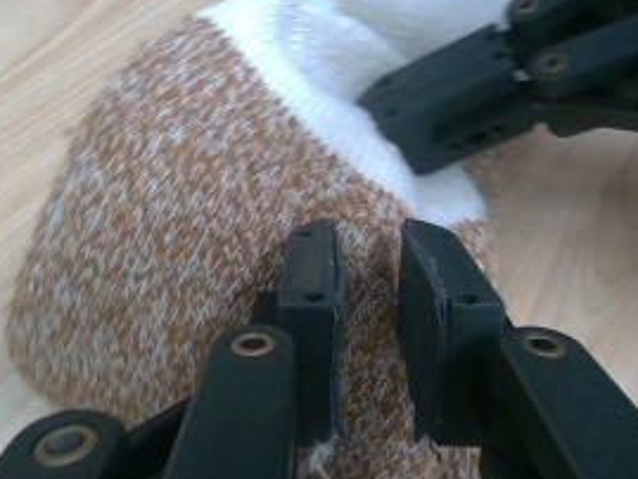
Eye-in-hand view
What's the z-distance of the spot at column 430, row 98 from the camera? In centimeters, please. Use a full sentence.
The spot at column 430, row 98 is at a depth of 12.0 centimeters.
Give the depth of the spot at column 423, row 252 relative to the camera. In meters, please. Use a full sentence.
From the lens, the spot at column 423, row 252 is about 0.084 meters away.
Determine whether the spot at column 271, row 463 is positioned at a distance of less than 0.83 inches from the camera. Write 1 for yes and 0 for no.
0
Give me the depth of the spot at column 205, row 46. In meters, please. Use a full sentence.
Along the camera's viewing axis, the spot at column 205, row 46 is 0.109 meters out.
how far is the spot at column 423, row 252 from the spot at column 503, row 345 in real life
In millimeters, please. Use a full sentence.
distance from the spot at column 503, row 345 to the spot at column 423, row 252 is roughly 21 millimeters
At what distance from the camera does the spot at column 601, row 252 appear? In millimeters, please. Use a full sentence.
The spot at column 601, row 252 appears at a camera distance of 182 millimeters.
